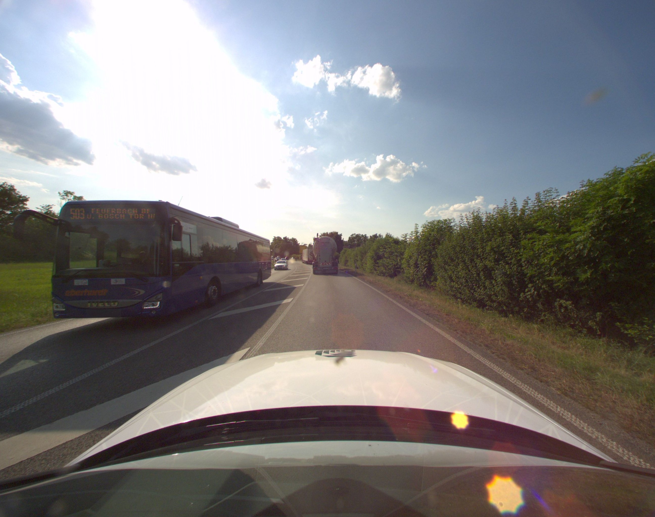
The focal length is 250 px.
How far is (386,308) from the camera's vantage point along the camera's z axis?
292 inches

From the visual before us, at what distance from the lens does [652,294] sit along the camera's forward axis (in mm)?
4081

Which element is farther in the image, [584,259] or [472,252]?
[472,252]

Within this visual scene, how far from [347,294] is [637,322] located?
7617 millimetres

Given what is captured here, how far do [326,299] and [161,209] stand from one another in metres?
5.92

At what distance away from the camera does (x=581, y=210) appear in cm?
517

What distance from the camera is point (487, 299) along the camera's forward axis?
23.6 ft

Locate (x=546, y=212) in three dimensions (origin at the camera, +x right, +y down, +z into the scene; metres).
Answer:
(5.35, -1.09, 6.11)

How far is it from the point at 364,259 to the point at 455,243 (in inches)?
779

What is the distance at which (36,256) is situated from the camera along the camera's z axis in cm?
4046

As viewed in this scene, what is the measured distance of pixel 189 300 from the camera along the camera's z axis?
6.56m

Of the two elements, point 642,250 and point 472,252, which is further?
point 472,252

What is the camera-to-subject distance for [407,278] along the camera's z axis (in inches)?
597

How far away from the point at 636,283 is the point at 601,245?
0.81m

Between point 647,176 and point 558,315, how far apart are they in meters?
2.96

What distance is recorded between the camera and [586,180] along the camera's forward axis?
20.5ft

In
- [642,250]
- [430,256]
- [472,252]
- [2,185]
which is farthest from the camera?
[2,185]

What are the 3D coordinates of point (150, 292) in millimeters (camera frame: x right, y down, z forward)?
(-4663, 896, 6309)

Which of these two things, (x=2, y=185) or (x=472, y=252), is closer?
(x=472, y=252)

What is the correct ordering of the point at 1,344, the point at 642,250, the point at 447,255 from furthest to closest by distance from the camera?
the point at 447,255 → the point at 1,344 → the point at 642,250

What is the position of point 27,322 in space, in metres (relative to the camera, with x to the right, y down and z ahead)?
(-7.67, 1.62, 6.17)

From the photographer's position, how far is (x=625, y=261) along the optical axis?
4.37 metres

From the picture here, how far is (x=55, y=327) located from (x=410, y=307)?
30.2 ft
